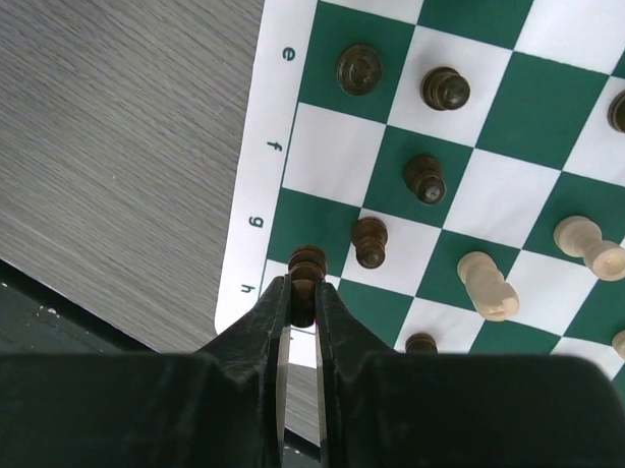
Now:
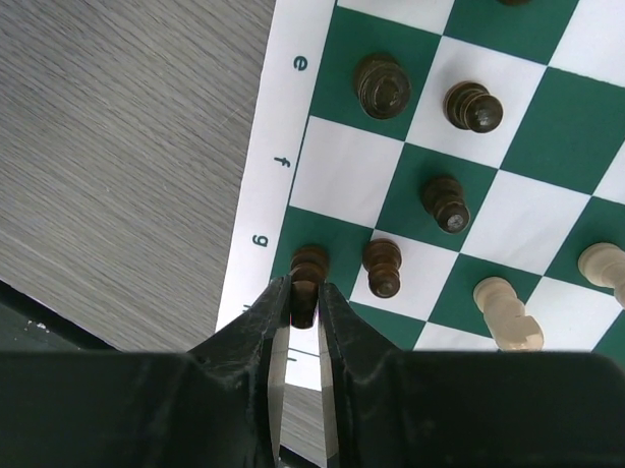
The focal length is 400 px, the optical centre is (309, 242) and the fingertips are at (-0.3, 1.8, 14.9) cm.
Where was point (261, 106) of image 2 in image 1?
[253, 94]
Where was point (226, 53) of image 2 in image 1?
[221, 47]
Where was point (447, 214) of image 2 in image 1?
[424, 186]
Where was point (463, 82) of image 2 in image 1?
[437, 67]
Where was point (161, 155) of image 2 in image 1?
[163, 143]
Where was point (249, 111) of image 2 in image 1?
[243, 99]
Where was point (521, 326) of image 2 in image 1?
[498, 292]
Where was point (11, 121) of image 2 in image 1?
[26, 115]
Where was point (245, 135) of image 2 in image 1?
[240, 122]
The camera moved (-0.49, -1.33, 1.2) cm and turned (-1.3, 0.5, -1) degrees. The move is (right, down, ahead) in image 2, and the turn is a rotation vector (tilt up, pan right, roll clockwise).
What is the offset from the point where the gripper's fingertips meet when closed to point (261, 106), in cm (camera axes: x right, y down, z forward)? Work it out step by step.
In image 1: (253, 94)
Lens distortion: small
Corrected for the turn = (253, 94) rotated by (1.3, -0.5, 1) degrees = (252, 82)
Shift in y = 82 - 106 = -24 px
Pixels from centre = 82 - 242 = -160 px
Depth = (focal length * move down - pixels from centre * move ahead) / shift = (400 * (-1.33) - (-160) * 1.2) / (-24) = (-532 - (-192)) / (-24) = -340 / (-24) = 14.2 cm
Right of the camera = (x - centre x) * depth / focal length = (261 - 309) * 14.2 / 400 = -1.7 cm
Down from the camera = (y - centre y) * depth / focal length = (106 - 242) * 14.2 / 400 = -4.8 cm
From the fingertips = (right, down, depth) - fingertips = (-1.7, -4.8, 14.2) - (-0.3, 1.8, 14.9) = (-1.4, -6.6, -0.7) cm
Would the fingertips close on that exact spot? no
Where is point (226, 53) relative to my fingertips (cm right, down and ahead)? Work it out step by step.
In image 1: (221, 47)
Lens distortion: small
Corrected for the turn = (221, 47) rotated by (1.3, -0.5, 1) degrees = (220, 34)
Shift in y = 34 - 53 = -19 px
Pixels from centre = 34 - 242 = -208 px
Depth = (focal length * move down - pixels from centre * move ahead) / shift = (400 * (-1.33) - (-208) * 1.2) / (-19) = (-532 - (-249.6)) / (-19) = -282.4 / (-19) = 14.9 cm
Right of the camera = (x - centre x) * depth / focal length = (226 - 309) * 14.9 / 400 = -3.1 cm
Down from the camera = (y - centre y) * depth / focal length = (53 - 242) * 14.9 / 400 = -7.0 cm
From the fingertips = (right, down, depth) - fingertips = (-3.1, -7.0, 14.9) - (-0.3, 1.8, 14.9) = (-2.8, -8.8, 0.0) cm
Would the fingertips close on that exact spot? no
